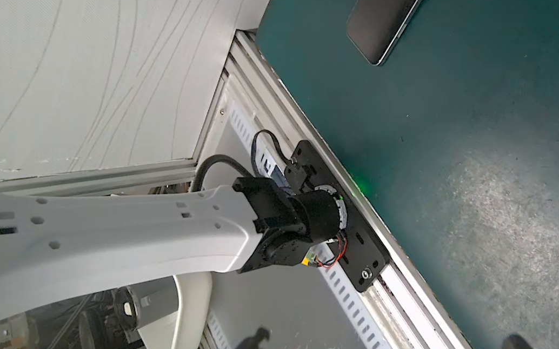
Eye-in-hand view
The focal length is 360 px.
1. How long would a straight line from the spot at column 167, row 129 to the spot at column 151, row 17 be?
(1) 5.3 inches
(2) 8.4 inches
2
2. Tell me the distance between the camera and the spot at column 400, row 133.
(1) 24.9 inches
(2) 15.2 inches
2
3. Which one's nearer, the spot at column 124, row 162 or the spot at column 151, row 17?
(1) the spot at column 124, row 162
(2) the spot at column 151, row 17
2
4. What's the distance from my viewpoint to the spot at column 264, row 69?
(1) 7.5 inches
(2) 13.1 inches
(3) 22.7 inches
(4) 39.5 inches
3
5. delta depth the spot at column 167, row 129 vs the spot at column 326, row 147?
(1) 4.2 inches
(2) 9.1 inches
2
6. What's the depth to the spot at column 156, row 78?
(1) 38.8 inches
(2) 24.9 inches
2
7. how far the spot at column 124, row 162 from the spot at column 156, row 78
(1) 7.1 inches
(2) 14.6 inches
1
